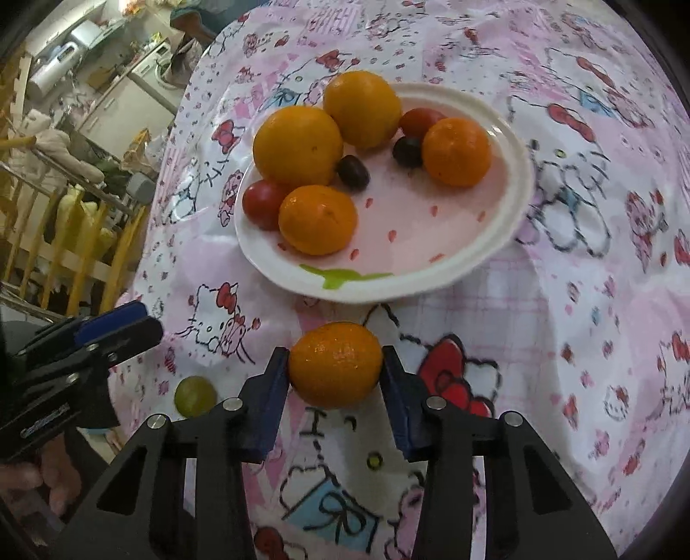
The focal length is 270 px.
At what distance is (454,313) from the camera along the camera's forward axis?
0.123 meters

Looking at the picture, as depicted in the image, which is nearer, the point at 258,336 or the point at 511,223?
the point at 511,223

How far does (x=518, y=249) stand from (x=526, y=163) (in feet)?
0.167

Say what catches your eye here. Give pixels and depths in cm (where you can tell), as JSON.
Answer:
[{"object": "loose tangerine", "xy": [335, 366], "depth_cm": 9.9}, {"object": "white plate", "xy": [431, 275], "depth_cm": 10.7}, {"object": "small green fruit", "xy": [195, 396], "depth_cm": 14.7}, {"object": "yellow railing", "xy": [64, 241]}]

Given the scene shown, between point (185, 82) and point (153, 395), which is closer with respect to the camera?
point (153, 395)

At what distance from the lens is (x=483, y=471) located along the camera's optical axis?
86 mm

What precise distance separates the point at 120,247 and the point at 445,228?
5.137 ft

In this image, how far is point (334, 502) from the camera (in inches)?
4.12

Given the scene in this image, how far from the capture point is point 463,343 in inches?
4.61

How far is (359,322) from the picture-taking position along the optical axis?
0.484 ft

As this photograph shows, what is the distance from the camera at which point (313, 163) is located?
0.156 m

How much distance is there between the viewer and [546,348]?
91 mm

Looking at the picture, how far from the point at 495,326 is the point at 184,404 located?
18.8 cm

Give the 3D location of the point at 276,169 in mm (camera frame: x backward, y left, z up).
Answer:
(-158, 37, 76)

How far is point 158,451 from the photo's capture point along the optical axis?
0.051 meters

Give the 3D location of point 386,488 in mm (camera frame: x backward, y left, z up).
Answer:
(-101, -26, -99)

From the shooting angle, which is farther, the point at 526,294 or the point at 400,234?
the point at 400,234

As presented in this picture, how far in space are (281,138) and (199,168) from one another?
0.143 m
